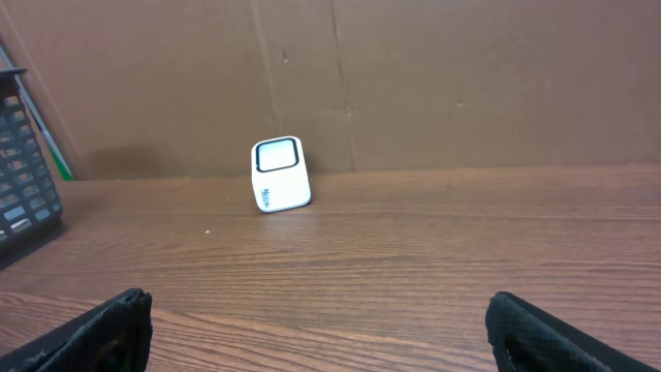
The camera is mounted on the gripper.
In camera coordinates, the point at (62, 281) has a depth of 47cm.
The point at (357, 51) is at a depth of 56cm.
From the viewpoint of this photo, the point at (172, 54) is 66cm away.
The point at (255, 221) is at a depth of 54cm.
